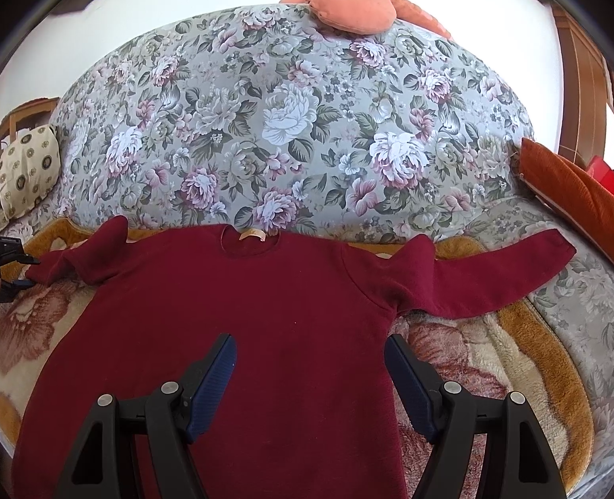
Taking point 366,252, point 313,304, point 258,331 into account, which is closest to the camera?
point 258,331

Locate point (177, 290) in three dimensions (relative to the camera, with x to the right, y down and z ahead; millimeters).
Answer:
(-154, 46, 261)

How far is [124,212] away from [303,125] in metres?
0.419

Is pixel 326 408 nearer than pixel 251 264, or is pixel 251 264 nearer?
pixel 326 408

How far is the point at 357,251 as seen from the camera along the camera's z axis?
0.367m

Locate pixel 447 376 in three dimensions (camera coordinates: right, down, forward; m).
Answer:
(0.134, 0.116, 0.181)

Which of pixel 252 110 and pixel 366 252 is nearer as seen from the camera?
pixel 366 252

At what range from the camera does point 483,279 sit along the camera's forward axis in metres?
0.291

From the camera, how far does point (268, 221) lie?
1.436ft

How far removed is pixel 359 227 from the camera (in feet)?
1.448

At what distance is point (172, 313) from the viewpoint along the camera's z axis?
224 mm

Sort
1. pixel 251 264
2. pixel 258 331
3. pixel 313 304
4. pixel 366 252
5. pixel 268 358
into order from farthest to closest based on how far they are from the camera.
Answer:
pixel 366 252 → pixel 251 264 → pixel 313 304 → pixel 258 331 → pixel 268 358

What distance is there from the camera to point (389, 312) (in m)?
0.242

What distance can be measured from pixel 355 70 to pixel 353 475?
0.590 metres

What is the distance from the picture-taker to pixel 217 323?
22.1 cm

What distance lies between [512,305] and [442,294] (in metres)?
0.113

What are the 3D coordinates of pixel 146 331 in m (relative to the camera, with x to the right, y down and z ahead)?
(-0.161, 0.078, 0.196)

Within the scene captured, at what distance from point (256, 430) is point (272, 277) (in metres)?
0.190

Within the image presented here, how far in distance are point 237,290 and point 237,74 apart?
1.418 feet

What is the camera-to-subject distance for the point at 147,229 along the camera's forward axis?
1.445ft

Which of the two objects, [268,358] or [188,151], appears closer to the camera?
[268,358]

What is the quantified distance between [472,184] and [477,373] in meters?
0.386

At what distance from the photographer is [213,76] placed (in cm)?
39.5
